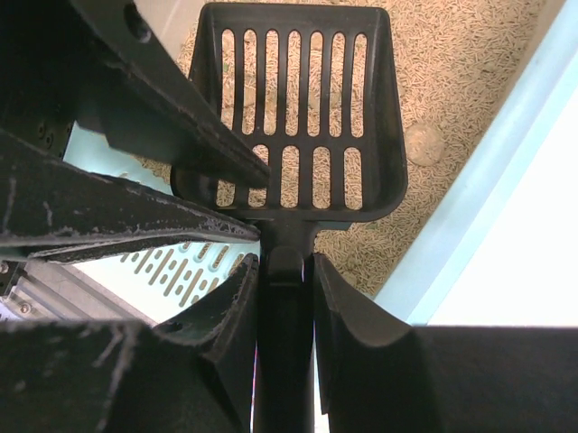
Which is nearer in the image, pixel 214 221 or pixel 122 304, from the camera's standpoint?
pixel 214 221

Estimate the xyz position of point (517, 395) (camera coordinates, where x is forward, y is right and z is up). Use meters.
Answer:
(0.030, 0.019, -0.015)

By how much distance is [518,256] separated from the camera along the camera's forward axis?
0.301 metres

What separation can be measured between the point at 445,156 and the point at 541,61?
0.140 m

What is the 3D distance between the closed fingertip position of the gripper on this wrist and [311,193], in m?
0.036

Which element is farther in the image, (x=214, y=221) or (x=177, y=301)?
(x=177, y=301)

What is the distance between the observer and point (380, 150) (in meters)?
0.170

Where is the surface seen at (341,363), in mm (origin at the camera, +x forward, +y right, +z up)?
(62, 9, -26)

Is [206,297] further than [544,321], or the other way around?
[544,321]

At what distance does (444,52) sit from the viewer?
0.303m

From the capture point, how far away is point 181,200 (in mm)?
109

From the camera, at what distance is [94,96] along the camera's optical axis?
0.103m

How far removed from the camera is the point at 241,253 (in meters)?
0.257

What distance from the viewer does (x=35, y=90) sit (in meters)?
0.100

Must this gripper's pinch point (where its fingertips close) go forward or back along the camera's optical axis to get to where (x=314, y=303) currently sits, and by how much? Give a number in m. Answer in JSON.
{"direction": "back", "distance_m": 0.027}

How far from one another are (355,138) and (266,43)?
0.069 metres

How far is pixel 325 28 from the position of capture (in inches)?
7.15

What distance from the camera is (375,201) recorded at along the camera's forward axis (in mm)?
161

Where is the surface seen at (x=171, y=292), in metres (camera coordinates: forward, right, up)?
(0.255, -0.087, -0.054)

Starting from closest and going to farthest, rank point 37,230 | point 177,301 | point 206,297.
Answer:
point 37,230, point 206,297, point 177,301

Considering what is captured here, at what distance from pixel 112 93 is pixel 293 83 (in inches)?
4.28

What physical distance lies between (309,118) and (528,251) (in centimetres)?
24.1

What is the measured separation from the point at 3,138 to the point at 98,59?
3.5 centimetres

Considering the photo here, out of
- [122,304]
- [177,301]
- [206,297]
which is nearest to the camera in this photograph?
[206,297]

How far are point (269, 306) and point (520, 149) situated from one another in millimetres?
154

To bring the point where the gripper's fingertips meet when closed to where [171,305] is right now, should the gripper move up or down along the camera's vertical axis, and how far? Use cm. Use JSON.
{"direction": "down", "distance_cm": 4.5}

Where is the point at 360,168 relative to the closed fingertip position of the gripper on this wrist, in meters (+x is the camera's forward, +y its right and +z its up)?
(0.024, 0.036, 0.043)
